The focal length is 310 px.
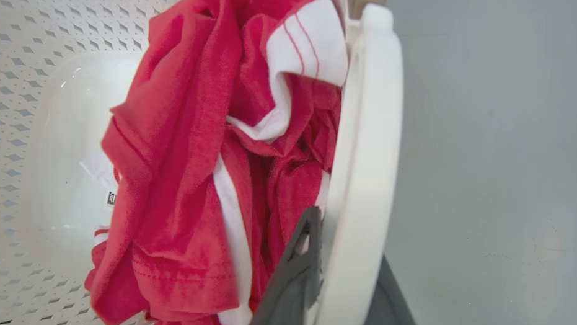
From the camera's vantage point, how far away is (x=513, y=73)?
18.5 cm

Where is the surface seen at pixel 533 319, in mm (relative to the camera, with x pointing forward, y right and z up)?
(173, 159, -103)

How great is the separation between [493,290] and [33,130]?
0.34 metres

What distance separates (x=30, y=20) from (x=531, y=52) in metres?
0.32

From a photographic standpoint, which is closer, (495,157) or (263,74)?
(263,74)

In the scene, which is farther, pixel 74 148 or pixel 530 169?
pixel 74 148

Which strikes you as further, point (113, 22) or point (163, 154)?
point (113, 22)

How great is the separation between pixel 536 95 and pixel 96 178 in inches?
12.14

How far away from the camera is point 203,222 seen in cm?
11.1

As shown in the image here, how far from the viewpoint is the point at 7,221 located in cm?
23.7

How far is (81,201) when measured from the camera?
23.8 cm

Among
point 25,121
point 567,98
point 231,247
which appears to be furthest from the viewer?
point 25,121

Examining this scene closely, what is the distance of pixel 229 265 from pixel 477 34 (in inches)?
8.41

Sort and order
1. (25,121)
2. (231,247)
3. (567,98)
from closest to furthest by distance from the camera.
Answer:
(231,247)
(567,98)
(25,121)

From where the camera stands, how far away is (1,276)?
0.22 meters

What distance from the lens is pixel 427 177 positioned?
195 millimetres

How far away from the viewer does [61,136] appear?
0.768ft

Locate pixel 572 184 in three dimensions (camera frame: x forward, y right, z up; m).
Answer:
(0.171, 0.184, -0.014)

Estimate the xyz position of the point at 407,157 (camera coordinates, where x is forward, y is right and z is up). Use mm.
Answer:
(198, 82, 3)

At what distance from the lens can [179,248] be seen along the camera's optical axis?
11.4 cm

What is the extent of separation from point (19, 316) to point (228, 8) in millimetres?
223

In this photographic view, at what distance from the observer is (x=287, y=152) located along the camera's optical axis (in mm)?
116

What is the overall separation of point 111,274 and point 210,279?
5.1 cm
